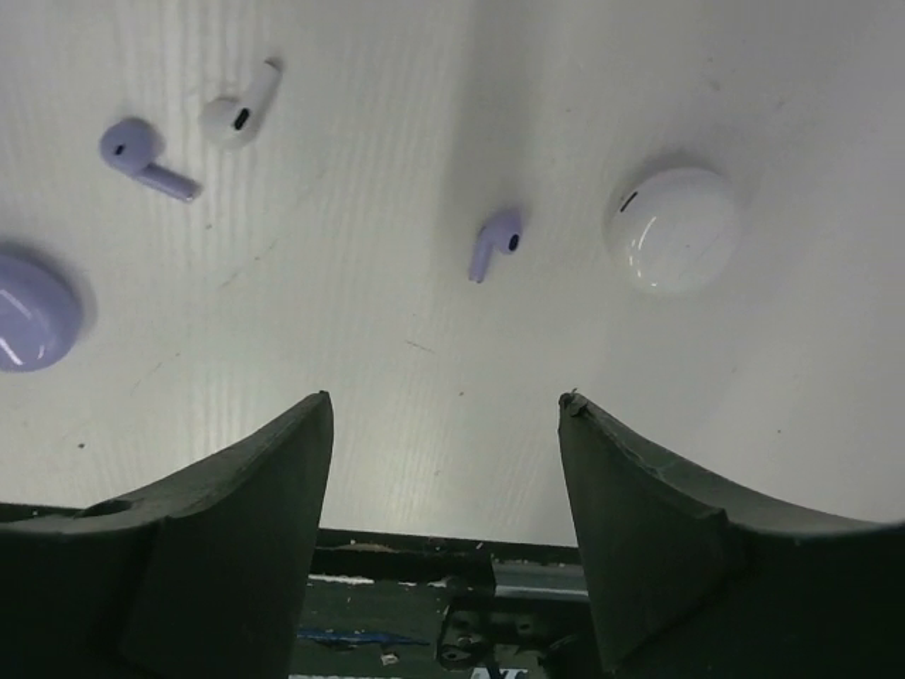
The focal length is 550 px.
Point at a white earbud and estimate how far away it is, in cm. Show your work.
Position in the image: (231, 120)
Edges: (208, 138), (276, 87)
Span in pixels = sqrt((276 - 208)**2 + (138 - 87)**2) = 85 px
True span ~ 2.8 cm
Distance from the camera = focal length * true span / span in pixels = 550 * 2.8 / 85 = 18.1 cm
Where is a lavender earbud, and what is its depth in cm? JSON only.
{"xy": [130, 142], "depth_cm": 18.5}
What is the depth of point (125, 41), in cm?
17.3
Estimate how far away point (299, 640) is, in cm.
35.9
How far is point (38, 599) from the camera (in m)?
0.05
